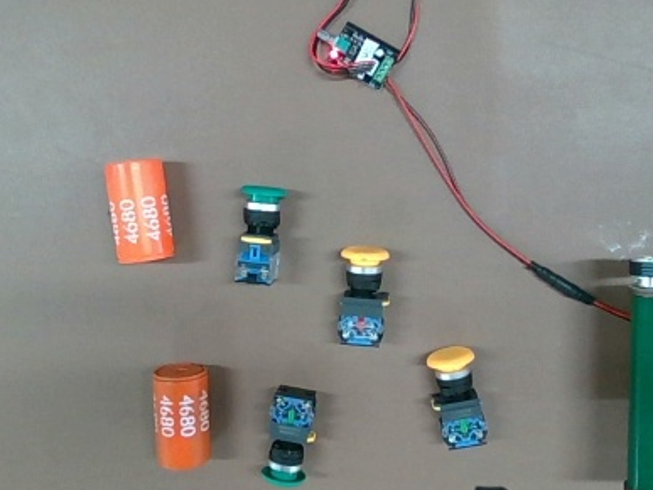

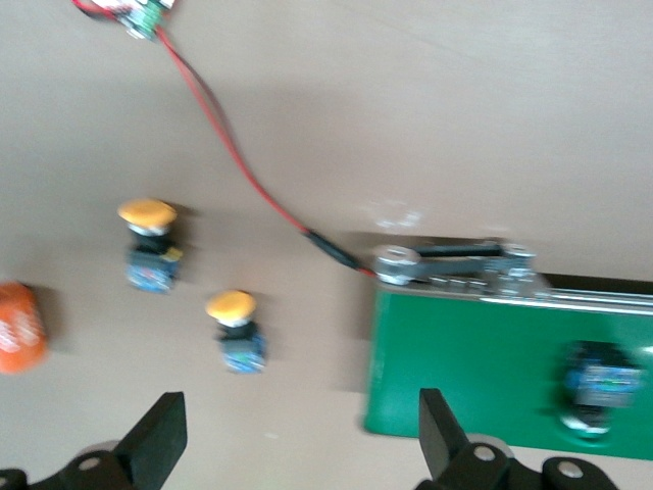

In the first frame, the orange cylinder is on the left.
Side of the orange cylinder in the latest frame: left.
